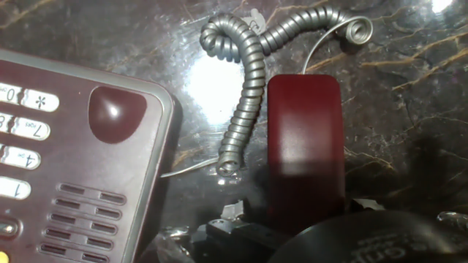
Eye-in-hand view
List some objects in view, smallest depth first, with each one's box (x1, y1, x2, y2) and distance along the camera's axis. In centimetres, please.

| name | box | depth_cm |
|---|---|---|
| maroon telephone base | [0, 50, 174, 263] | 20.4 |
| maroon telephone base | [268, 75, 344, 235] | 20.9 |
| gray coiled telephone cord | [162, 5, 373, 177] | 23.1 |

